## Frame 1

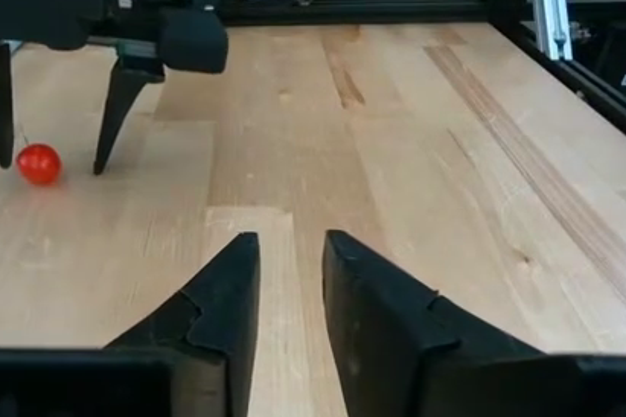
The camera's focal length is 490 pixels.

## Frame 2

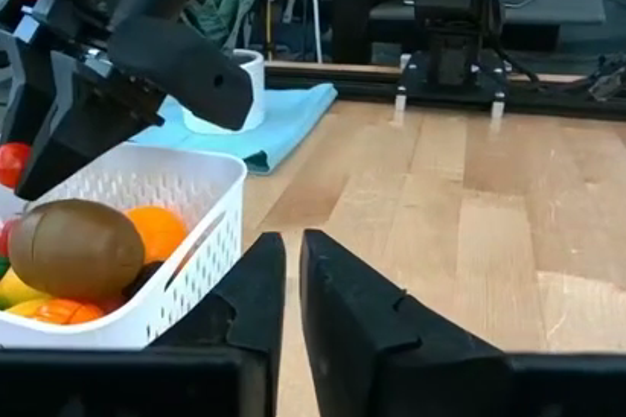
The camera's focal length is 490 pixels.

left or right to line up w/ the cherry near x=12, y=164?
Left.
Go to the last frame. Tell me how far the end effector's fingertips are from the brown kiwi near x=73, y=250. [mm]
141mm.
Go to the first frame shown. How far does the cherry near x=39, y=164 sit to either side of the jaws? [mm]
132mm to the left.
